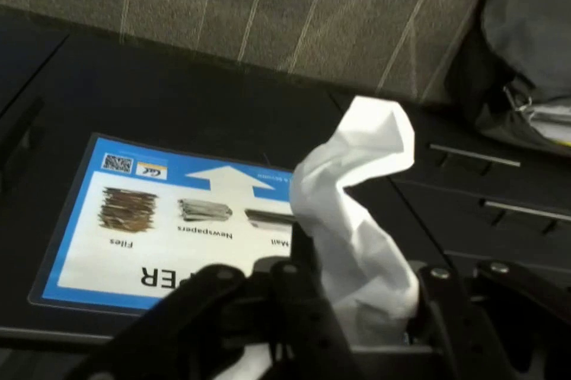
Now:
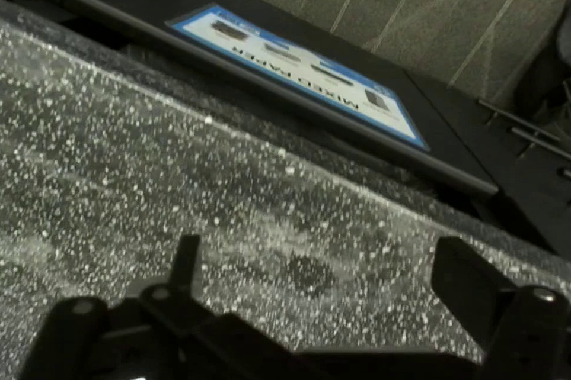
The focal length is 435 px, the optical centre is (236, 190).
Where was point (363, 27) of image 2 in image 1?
[274, 47]
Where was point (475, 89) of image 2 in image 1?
[405, 87]
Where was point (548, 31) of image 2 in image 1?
[469, 14]
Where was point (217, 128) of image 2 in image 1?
out of view
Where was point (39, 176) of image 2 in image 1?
out of view
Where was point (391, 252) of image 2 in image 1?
out of view
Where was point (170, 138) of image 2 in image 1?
out of view
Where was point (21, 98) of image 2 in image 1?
out of view
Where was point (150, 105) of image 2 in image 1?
out of view
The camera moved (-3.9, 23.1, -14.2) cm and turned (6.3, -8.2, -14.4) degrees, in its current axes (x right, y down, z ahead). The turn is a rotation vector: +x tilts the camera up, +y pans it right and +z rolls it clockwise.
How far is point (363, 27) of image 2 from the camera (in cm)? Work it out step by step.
In image 1: (274, 47)
Lens distortion: small
With the camera's turn undone = (274, 47) rotated by (-6.3, 8.2, 14.4) degrees = (364, 116)
Shift in y = 116 - 27 = 89 px
Pixels from centre = 116 - 190 = -74 px
Depth = (focal length * move down - pixels from centre * move ahead) / shift = (435 * 23.1 - (-74) * (-14.2)) / 89 = (10048.5 - 1050.8) / 89 = 8997.7 / 89 = 101.1 cm
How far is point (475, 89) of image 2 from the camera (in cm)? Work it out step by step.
In image 1: (405, 87)
Lens distortion: small
With the camera's turn undone = (405, 87) rotated by (-6.3, 8.2, 14.4) degrees = (494, 186)
Shift in y = 186 - 89 = 97 px
Pixels from centre = 186 - 190 = -4 px
Depth = (focal length * move down - pixels from centre * move ahead) / shift = (435 * 23.1 - (-4) * (-14.2)) / 97 = (10048.5 - 56.8) / 97 = 9991.7 / 97 = 103.0 cm
